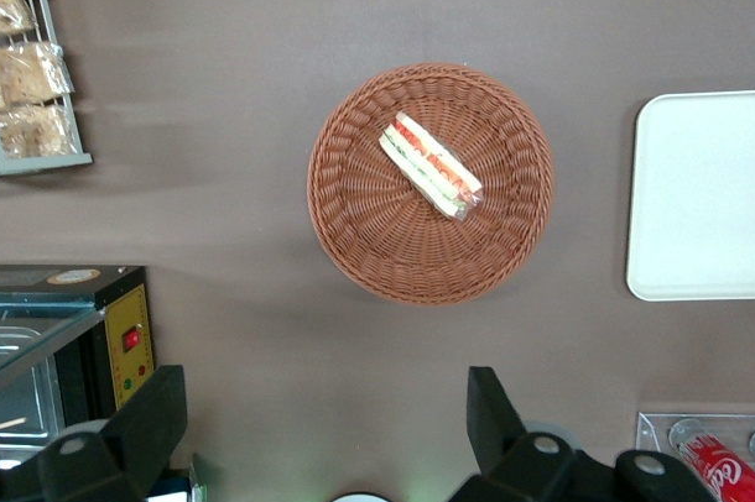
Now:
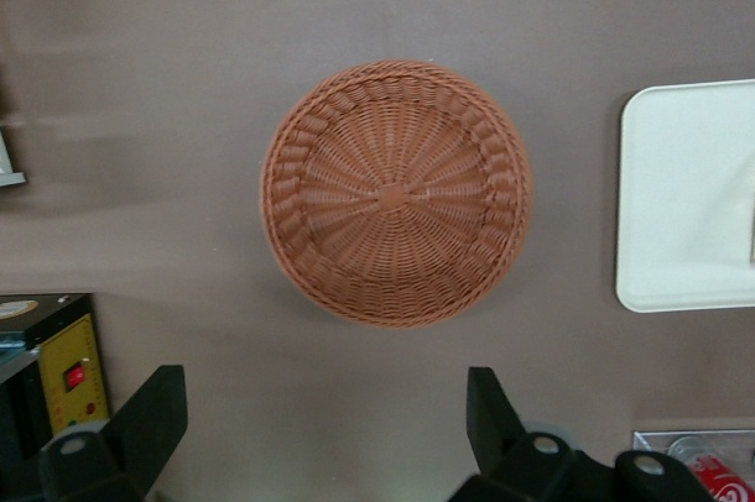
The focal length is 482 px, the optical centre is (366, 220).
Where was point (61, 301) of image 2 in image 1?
[120, 271]
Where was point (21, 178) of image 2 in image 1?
[89, 158]
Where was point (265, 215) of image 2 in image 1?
[311, 199]
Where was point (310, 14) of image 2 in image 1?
[357, 18]
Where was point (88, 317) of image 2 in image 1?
[142, 287]
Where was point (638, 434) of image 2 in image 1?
[642, 415]
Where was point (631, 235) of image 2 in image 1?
[643, 229]
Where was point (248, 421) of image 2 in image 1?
[282, 389]
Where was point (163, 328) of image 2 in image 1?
[209, 300]
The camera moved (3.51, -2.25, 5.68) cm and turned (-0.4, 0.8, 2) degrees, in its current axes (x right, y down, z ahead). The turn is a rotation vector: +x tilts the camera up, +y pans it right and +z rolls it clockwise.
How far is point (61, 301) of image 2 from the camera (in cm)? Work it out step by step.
Same point in image 1: (120, 271)
Lens distortion: small
Without the rotation = (120, 271) rotated by (0.4, -0.8, -2) degrees = (114, 277)
Shift in x = 114 − 61 = 53 px
Pixels from centre = 114 − 366 = -252 px
Depth = (focal length × move right − pixels from centre × move ahead) ÷ shift = (482 × 3.51 − (-252) × 5.68) ÷ 53 = (1691.82 − (-1431.36)) ÷ 53 = 3123.18 ÷ 53 = 58.9 cm
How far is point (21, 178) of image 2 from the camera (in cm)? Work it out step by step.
Same point in image 1: (89, 158)
Lens distortion: small
Without the rotation = (89, 158) rotated by (0.4, -0.8, -2) degrees = (78, 164)
Shift in x = 78 − 21 = 57 px
Pixels from centre = 78 − 366 = -288 px
Depth = (focal length × move right − pixels from centre × move ahead) ÷ shift = (482 × 3.51 − (-288) × 5.68) ÷ 57 = (1691.82 − (-1635.84)) ÷ 57 = 3327.66 ÷ 57 = 58.4 cm
